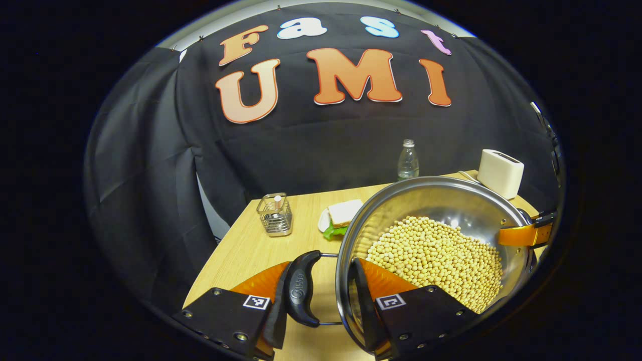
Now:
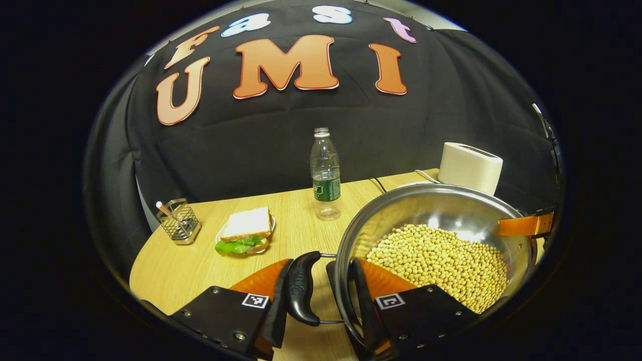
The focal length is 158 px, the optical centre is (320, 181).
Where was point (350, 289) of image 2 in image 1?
on the gripper
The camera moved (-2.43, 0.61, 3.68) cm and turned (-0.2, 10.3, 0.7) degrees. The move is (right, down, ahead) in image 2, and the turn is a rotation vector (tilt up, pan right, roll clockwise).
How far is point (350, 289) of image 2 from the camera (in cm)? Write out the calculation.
In image 1: it moves with the camera, so can't triangulate
Depth ≈ 9.2 cm
